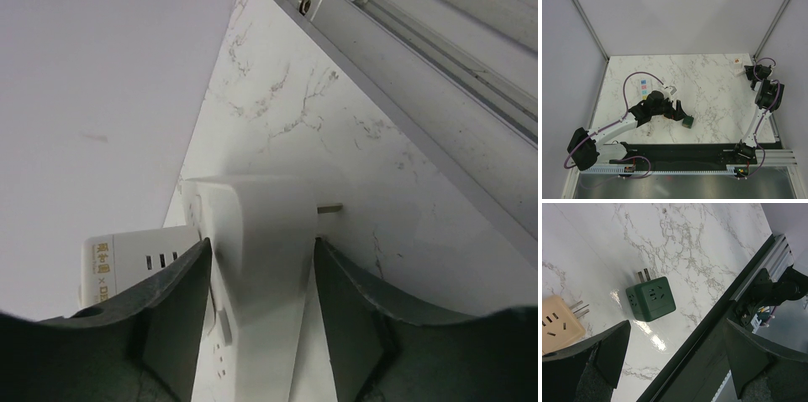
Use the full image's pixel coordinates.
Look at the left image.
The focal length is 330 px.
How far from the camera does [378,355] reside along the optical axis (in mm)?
64

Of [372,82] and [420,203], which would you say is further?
[372,82]

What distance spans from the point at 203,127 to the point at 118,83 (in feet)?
0.240

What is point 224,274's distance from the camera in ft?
0.436

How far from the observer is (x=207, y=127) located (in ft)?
0.911

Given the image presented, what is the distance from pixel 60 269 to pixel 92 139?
202 millimetres

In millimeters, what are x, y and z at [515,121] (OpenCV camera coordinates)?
(75, -25, 98)

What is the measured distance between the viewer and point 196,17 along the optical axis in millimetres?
235

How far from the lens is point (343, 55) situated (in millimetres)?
154

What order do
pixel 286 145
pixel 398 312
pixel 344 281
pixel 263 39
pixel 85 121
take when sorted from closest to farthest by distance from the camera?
pixel 398 312
pixel 344 281
pixel 286 145
pixel 263 39
pixel 85 121

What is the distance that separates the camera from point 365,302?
3.08 inches

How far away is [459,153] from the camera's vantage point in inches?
4.24

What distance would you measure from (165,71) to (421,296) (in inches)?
9.42

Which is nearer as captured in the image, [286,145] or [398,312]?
[398,312]

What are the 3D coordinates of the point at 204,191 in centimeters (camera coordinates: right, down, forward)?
(-3.1, -0.5, 15.8)

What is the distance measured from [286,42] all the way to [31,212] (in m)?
0.287

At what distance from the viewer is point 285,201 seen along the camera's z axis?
11.6 cm
